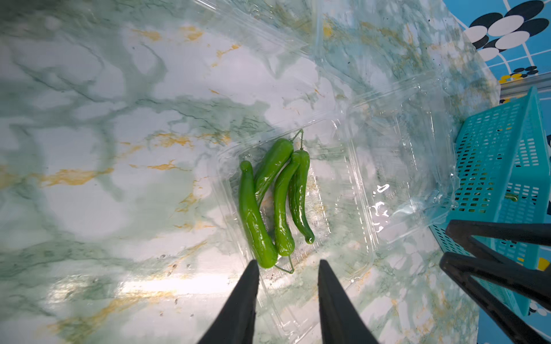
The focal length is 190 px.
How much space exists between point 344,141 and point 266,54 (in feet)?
0.47

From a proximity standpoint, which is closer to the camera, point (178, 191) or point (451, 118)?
point (178, 191)

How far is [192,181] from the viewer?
6.97 inches

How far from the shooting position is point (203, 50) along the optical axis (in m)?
0.18

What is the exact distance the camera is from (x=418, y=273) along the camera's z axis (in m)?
0.36

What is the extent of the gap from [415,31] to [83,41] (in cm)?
46.4

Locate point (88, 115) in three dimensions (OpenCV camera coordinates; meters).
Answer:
(-0.146, -0.032, 0.143)

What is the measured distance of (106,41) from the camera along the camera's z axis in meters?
0.15

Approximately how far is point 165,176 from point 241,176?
65 mm

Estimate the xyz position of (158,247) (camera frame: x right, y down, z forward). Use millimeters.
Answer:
(-108, 69, 165)

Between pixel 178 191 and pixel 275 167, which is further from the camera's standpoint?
pixel 275 167

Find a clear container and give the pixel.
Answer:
(340, 178)

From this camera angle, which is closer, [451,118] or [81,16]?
[81,16]

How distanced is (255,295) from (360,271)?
0.839 feet

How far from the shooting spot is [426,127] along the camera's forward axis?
1.223 feet

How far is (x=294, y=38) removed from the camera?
0.748ft

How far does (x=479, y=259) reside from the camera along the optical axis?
0.13m

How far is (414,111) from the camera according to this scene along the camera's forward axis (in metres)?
0.35
